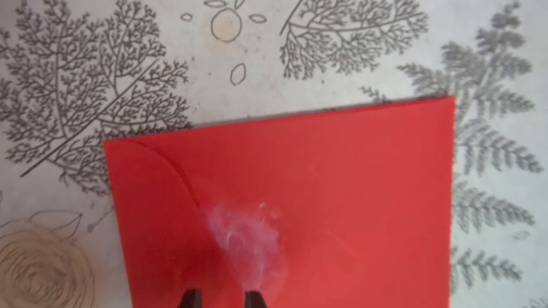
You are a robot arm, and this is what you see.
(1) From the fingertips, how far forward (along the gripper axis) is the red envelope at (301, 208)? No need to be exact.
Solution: The red envelope at (301, 208): 2 centimeters.
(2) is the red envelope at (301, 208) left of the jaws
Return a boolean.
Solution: False
